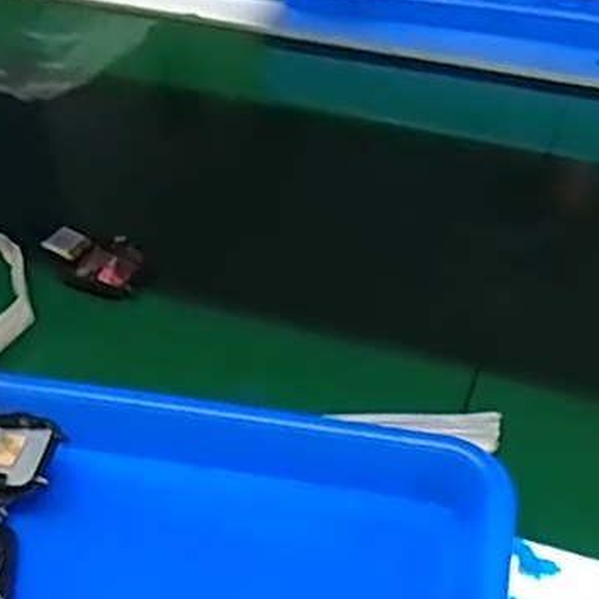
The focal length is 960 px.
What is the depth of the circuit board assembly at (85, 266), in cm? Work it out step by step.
Edge pixels: (39, 245), (144, 265)
Physical size ~ 5.9 cm
Apparent size = sqrt((144 - 39)**2 + (265 - 245)**2) = 107 px
Distance from the camera = focal length * physical size / apparent size = 960 * 5.9 / 107 = 52.9 cm
